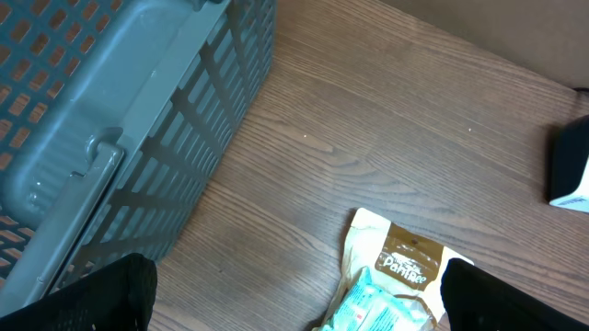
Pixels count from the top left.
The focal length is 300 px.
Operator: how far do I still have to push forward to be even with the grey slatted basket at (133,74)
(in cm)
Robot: 36 cm
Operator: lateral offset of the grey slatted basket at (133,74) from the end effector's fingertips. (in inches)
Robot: Left: 9 in
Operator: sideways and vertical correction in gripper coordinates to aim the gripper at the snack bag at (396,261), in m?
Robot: Right: 0.12 m and down: 0.18 m
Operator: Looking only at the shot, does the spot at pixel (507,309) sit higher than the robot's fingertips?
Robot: No
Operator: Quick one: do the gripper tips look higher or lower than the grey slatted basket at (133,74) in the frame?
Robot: Lower
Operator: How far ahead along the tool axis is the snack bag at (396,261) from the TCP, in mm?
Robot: 195 mm
